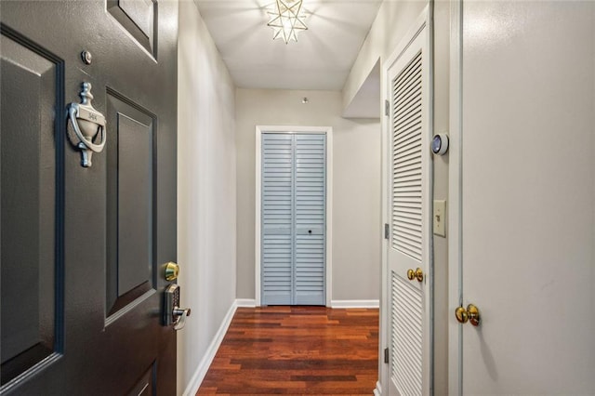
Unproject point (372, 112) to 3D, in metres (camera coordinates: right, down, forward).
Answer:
(0.81, -0.93, 3.28)

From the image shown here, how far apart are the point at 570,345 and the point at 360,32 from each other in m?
2.28

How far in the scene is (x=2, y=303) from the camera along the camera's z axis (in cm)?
38

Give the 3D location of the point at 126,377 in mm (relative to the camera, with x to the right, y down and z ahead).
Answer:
(-361, 381, 642)

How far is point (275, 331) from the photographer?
9.41 ft

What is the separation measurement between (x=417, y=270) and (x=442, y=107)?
0.69 metres

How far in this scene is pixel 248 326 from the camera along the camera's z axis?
2988 millimetres

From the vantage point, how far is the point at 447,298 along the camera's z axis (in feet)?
3.68

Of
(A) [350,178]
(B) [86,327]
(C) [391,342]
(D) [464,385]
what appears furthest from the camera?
(A) [350,178]

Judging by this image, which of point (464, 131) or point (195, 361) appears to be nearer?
point (464, 131)

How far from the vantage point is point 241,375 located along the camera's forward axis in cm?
214

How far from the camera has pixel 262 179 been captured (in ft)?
11.6

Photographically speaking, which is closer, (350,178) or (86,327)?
(86,327)

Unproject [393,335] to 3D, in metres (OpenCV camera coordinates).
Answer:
(0.54, 0.76, 1.69)

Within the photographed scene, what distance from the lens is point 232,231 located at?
338 centimetres

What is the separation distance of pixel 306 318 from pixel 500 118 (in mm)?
2861

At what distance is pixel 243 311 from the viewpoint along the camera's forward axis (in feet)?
11.1

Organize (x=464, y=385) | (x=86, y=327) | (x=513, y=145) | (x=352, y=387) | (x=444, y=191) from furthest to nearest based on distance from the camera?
(x=352, y=387) → (x=444, y=191) → (x=464, y=385) → (x=513, y=145) → (x=86, y=327)

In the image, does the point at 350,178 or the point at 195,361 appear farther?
the point at 350,178

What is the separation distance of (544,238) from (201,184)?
74.3 inches

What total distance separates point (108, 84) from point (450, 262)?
1.09 m

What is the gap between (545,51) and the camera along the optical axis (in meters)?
0.65

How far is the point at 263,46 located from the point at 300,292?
261 centimetres
